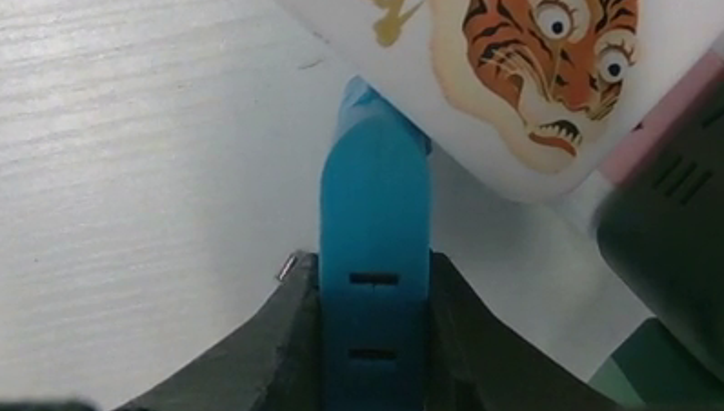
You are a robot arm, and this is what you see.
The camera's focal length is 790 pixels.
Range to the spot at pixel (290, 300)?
11.7 centimeters

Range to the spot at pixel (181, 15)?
18.1 centimeters

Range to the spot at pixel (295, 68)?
18.4 centimeters

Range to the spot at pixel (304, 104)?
18.7 centimeters

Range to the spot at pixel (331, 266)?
11.5 centimeters

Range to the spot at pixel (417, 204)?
11.1 centimeters

